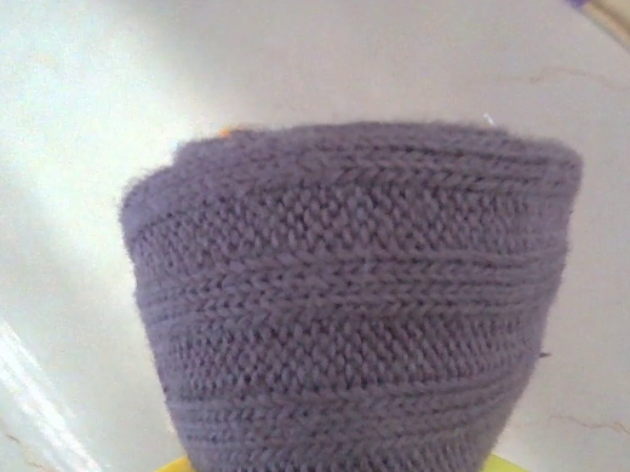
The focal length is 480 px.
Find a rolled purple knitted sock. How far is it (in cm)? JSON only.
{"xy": [355, 346], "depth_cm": 4.8}
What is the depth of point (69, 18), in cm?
22.1
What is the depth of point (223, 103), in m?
0.216
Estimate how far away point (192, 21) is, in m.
0.224
